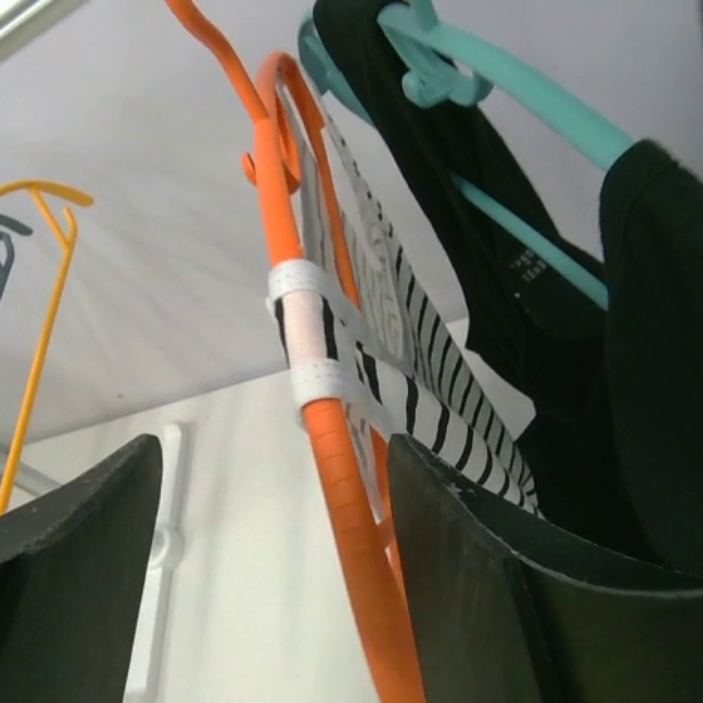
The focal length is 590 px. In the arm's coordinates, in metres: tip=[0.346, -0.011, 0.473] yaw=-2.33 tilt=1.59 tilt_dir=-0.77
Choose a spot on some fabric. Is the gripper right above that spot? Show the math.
Fabric: pixel (684, 267)
Spot straight below the gripper: below the image
Gap right in the image: about 0.107 m
Gap up in the image: about 0.031 m
Image right, in the arm's axes = (cos(yaw), sin(yaw)) = (cos(-2.33), sin(-2.33)) = (-0.688, -0.725)
Image up, in the arm's axes = (-sin(yaw), cos(yaw)) = (0.725, -0.688)
Move = gap right * image right + gap up * image up = 0.107 * (-0.688, -0.725) + 0.031 * (0.725, -0.688) = (-0.051, -0.099) m
Goal = tip + move = (0.346, -0.011) + (-0.051, -0.099) = (0.295, -0.110) m
Length of the move = sqrt((-0.051)^2 + (-0.099)^2) = 0.111 m
Lined up (within 0.02 m)? 0.111 >= 0.02, so no
